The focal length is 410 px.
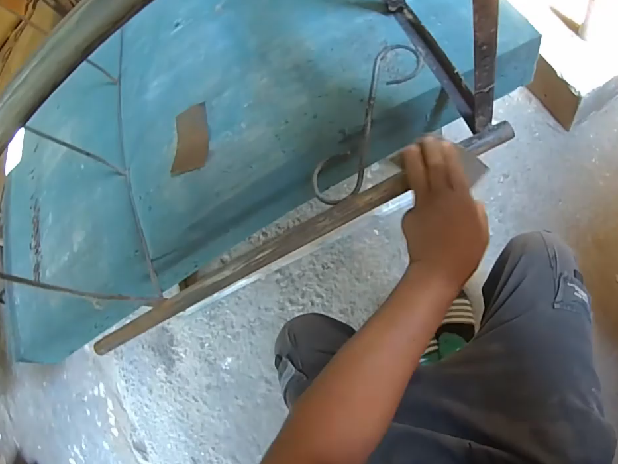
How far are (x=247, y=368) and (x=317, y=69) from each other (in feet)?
3.056

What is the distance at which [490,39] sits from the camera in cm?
30.4

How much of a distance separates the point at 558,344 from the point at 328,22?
590 mm

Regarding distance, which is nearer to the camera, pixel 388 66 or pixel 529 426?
pixel 529 426

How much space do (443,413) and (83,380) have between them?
183.0cm

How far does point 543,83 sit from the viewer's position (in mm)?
966

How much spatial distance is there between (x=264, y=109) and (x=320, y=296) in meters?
0.692

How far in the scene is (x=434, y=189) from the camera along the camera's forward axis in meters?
0.441

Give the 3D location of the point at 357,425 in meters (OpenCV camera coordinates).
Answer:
(0.039, 0.172, 0.330)

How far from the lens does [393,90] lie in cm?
53.0

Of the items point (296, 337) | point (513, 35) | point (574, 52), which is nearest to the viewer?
point (513, 35)

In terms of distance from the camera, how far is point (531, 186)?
100.1 cm

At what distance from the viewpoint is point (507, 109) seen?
107.7cm

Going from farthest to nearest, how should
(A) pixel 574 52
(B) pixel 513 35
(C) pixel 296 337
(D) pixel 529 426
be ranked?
(A) pixel 574 52 > (C) pixel 296 337 > (B) pixel 513 35 > (D) pixel 529 426

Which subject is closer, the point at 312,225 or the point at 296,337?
the point at 312,225

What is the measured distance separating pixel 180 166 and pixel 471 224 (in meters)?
0.435

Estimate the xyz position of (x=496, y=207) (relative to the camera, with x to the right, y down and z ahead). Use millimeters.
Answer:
(503, -68, 1016)

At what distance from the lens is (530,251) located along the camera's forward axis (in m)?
0.537

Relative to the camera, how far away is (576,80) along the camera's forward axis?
2.681ft

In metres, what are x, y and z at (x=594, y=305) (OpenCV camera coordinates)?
(0.745, 0.195, 0.865)

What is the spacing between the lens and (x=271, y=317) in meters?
1.210

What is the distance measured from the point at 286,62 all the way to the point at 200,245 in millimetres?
320
